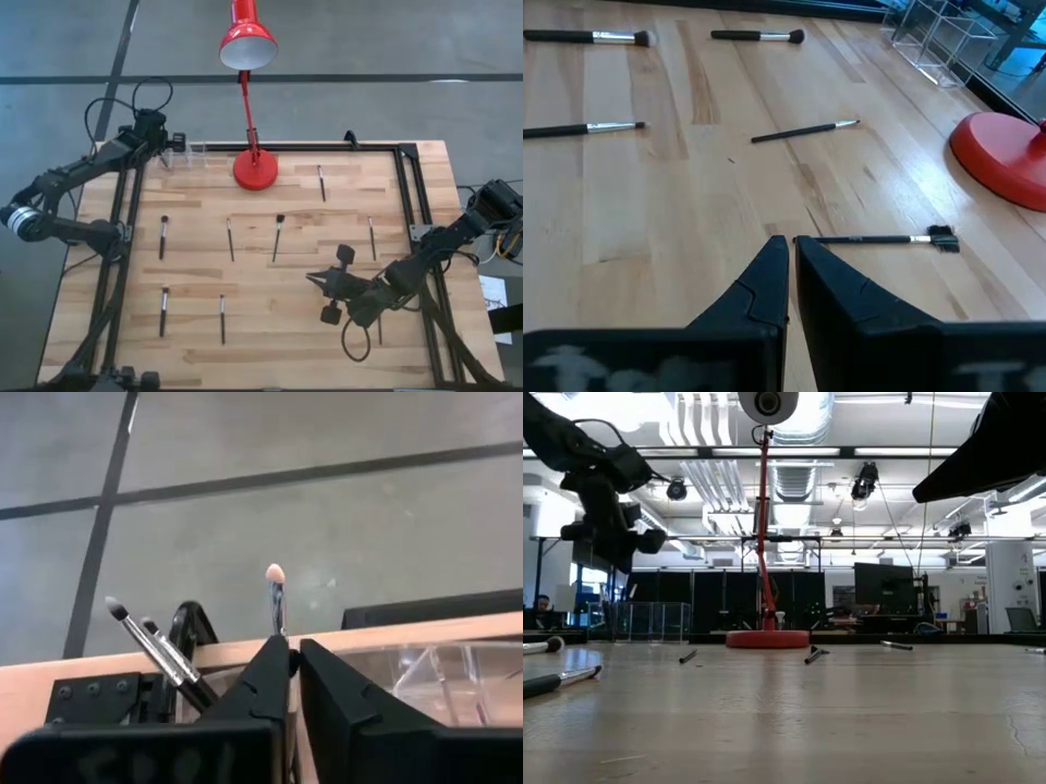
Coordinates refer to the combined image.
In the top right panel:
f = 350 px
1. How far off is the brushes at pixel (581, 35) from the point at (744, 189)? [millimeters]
I'd say 279 mm.
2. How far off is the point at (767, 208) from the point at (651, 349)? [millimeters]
I'd say 262 mm.
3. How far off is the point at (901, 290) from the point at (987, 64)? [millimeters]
I'd say 3371 mm.
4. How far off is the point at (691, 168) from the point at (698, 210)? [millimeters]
I'd say 48 mm.
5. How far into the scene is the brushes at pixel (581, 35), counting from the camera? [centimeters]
The brushes at pixel (581, 35) sits about 38.7 cm away.
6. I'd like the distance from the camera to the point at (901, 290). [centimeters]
27.5 cm.
